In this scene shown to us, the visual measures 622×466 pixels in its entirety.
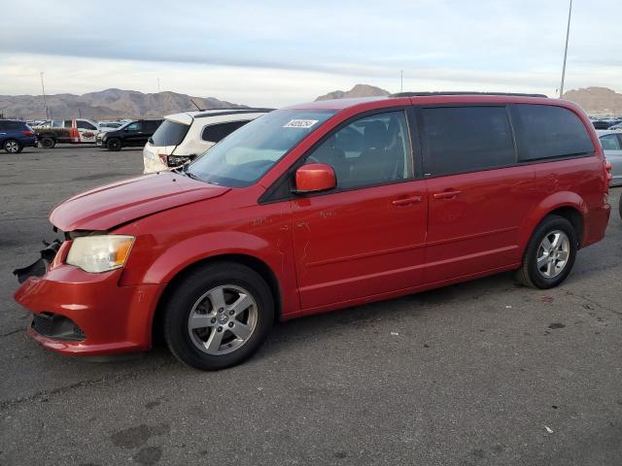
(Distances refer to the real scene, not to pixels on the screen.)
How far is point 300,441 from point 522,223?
2989 mm

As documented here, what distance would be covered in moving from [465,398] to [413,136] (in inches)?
78.9

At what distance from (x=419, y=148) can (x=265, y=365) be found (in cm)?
202

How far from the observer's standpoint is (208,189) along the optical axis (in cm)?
363

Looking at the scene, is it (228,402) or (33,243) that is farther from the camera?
(33,243)

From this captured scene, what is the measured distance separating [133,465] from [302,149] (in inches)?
87.8

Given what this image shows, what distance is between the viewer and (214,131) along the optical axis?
8.36 metres

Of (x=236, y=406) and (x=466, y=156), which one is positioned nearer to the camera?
(x=236, y=406)

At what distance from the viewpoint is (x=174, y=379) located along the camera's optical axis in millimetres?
3414

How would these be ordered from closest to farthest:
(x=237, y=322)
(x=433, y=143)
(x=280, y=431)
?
(x=280, y=431)
(x=237, y=322)
(x=433, y=143)

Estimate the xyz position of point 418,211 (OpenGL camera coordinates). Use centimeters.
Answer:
(82, 17, -409)

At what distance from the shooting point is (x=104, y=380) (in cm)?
340

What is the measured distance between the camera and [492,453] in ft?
8.77

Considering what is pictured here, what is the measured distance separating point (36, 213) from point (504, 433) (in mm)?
8688

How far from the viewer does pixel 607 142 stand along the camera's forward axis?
39.0ft

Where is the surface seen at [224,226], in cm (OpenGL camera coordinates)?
(-55, 4, -339)

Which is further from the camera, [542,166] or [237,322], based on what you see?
[542,166]

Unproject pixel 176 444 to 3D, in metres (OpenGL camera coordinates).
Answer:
(-0.70, -1.09, -2.75)

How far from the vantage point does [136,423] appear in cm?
293

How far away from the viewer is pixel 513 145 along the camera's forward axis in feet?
15.4

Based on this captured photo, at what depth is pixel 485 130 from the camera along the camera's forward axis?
4.56 m

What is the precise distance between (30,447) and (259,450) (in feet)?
3.84

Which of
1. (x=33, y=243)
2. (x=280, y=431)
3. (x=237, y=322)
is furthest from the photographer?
(x=33, y=243)
